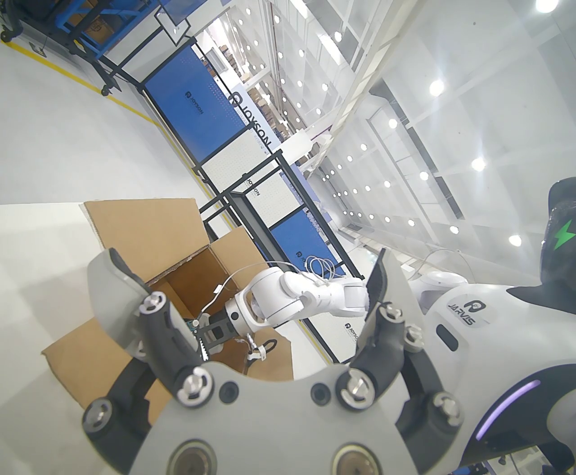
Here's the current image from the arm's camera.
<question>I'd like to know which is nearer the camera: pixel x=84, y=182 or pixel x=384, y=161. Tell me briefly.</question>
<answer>Pixel x=84, y=182, I think.</answer>
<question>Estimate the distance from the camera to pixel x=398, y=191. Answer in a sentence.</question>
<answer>It's 614 centimetres away.</answer>
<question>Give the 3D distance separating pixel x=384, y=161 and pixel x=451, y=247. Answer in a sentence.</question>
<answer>The distance is about 294 centimetres.</answer>
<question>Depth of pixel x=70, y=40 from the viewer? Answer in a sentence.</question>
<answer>It's 174 centimetres away.</answer>
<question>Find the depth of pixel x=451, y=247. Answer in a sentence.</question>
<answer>The camera is 561 centimetres from pixel x=451, y=247.</answer>
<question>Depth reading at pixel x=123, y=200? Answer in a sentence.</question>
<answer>That's 29 centimetres.</answer>
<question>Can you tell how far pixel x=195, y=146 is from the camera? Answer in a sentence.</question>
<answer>Its depth is about 313 centimetres.</answer>
